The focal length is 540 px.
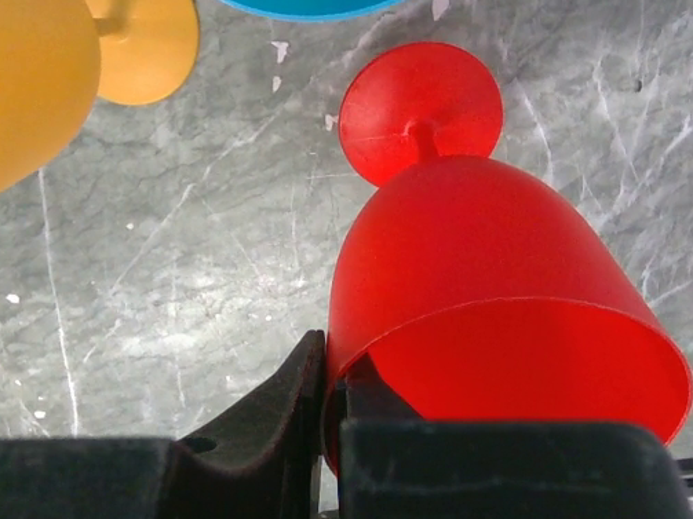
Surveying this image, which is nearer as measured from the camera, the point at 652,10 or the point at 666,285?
the point at 652,10

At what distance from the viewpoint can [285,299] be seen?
0.326 meters

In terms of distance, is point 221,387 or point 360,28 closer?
point 360,28

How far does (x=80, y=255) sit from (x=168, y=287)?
5.4 centimetres

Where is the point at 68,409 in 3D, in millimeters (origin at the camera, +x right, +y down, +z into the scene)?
(-194, 105, 375)

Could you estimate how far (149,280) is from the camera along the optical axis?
32.5 centimetres

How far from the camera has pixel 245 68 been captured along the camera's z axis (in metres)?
0.270

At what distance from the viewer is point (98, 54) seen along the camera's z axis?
173 millimetres

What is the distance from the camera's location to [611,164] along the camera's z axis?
0.918ft

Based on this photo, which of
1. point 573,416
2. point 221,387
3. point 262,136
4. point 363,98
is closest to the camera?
point 573,416

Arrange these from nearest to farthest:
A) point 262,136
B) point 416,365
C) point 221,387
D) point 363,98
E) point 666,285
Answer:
point 416,365, point 363,98, point 262,136, point 666,285, point 221,387

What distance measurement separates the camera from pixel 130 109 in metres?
0.282

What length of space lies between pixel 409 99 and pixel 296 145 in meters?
0.070

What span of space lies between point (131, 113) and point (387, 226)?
0.203 meters

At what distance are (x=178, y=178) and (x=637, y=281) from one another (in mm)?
265

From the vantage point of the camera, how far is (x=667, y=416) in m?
0.125

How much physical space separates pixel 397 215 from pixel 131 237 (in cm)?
22.4

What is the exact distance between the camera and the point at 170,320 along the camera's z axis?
0.337m

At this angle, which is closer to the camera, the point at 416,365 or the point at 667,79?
the point at 416,365

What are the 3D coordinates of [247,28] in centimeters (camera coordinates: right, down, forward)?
(-4.7, -11.0, 26.2)

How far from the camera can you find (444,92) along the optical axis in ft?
0.785

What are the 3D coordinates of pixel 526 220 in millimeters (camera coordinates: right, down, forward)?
(41, -9, 122)
